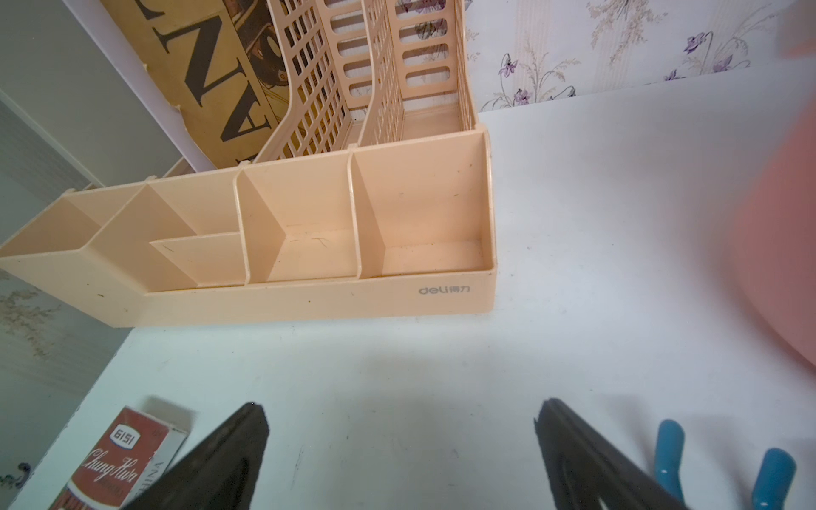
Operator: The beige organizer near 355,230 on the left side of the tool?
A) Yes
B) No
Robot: A
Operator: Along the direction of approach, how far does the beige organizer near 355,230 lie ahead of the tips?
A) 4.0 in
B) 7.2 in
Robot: A
